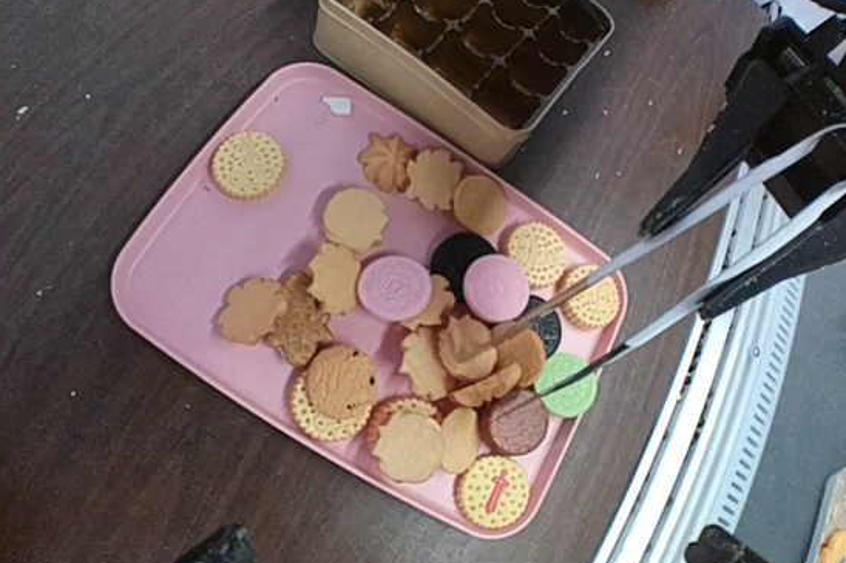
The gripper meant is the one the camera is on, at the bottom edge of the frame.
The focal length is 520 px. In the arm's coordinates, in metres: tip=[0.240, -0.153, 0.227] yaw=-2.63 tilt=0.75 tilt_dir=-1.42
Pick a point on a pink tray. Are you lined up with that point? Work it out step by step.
Pink tray: at (201, 239)
Going straight down, the gripper lands at: (360, 476)
Gap right in the image ≈ -0.106 m
Gap up in the image ≈ 0.135 m
Image right, in the arm's axes = (cos(yaw), sin(yaw)) = (cos(-2.63), sin(-2.63)) = (-0.872, -0.490)
Image up, in the arm's axes = (-sin(yaw), cos(yaw)) = (0.490, -0.872)
Move = gap right · image right + gap up · image up = -0.106 · (-0.872, -0.490) + 0.135 · (0.490, -0.872) = (0.159, -0.066) m
New position = tip + move = (0.240, -0.153) + (0.159, -0.066) = (0.399, -0.219) m
Length of the move = √(0.159² + (-0.066)²) = 0.172 m
Lined up (within 0.02 m)? 0.172 ≥ 0.02, so no
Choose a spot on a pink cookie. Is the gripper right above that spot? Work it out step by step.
Pink cookie: at (496, 286)
Going straight down, the gripper lands at: (360, 476)
Gap right in the image ≈ 0.082 m
Gap up in the image ≈ 0.119 m
Image right, in the arm's axes = (cos(yaw), sin(yaw)) = (cos(-2.63), sin(-2.63)) = (-0.872, -0.490)
Image up, in the arm's axes = (-sin(yaw), cos(yaw)) = (0.490, -0.872)
Move = gap right · image right + gap up · image up = 0.082 · (-0.872, -0.490) + 0.119 · (0.490, -0.872) = (-0.013, -0.144) m
New position = tip + move = (0.240, -0.153) + (-0.013, -0.144) = (0.227, -0.297) m
Length of the move = √((-0.013)² + (-0.144)²) = 0.145 m
Lined up (within 0.02 m)? 0.145 ≥ 0.02, so no
